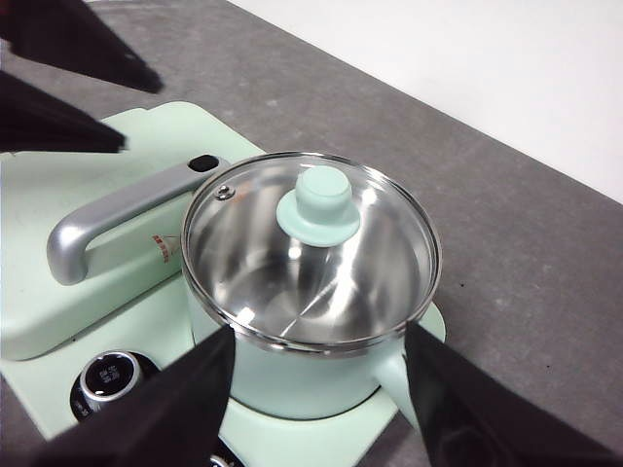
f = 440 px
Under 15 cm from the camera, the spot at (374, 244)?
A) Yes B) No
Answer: B)
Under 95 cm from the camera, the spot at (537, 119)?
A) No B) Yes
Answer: B)
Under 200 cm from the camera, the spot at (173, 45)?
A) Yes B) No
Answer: A)
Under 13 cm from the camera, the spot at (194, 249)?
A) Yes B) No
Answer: B)
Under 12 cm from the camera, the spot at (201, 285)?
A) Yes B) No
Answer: B)
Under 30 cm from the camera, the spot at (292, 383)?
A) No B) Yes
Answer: B)
